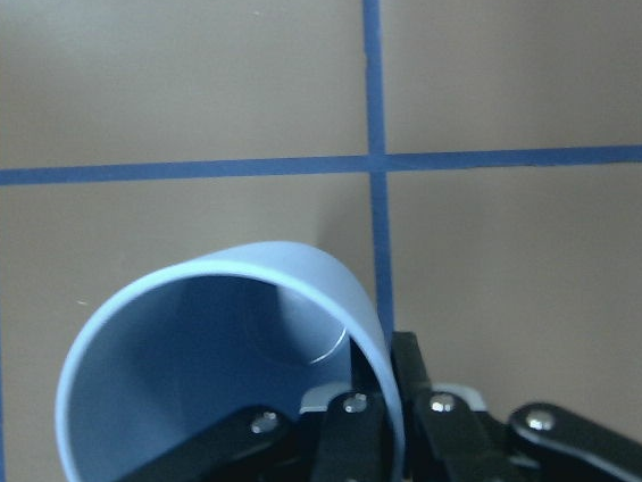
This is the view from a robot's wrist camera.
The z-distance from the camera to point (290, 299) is 24.4cm.
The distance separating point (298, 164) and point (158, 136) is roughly 8.5cm.
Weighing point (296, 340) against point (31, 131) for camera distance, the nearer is point (296, 340).
